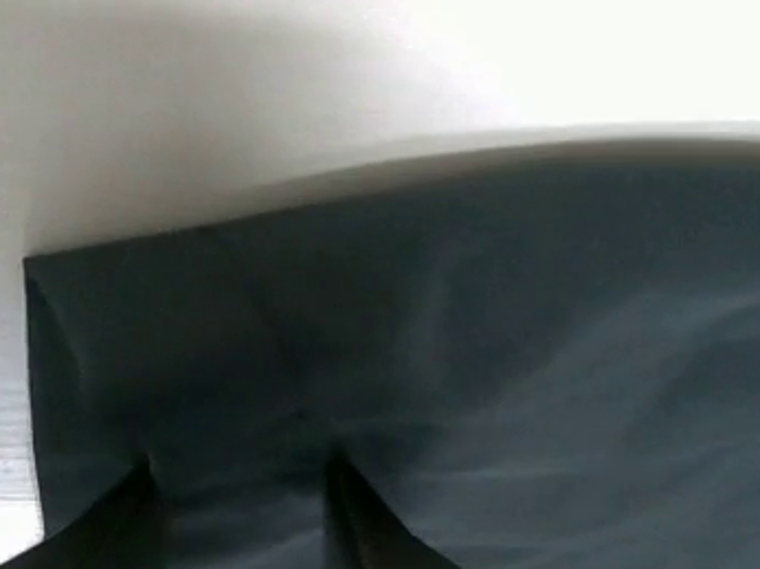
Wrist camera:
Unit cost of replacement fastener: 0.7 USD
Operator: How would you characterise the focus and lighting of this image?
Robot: The image is rather blurry, with a very bright area at the upper right and dim, low-contrast dark regions.
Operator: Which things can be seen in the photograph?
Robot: A dark, creased sheet of material, a pale surface, and two dark pointed tips at the bottom edge are visible.
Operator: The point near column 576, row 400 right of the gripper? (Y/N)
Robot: Y
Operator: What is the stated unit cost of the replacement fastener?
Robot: 0.7 USD
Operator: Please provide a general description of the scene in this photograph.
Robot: A dark, slightly creased sheet of flexible material, which may be fabric or plastic, fills most of the lower part of the view. It lies against a pale, smooth background, and two dark pointed shapes that appear to be gripper tips extend from the bottom edge.
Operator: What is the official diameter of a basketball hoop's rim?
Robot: The rim of a standard basketball hoop has an inner diameter of 18 inches, or about 46 centimetres.
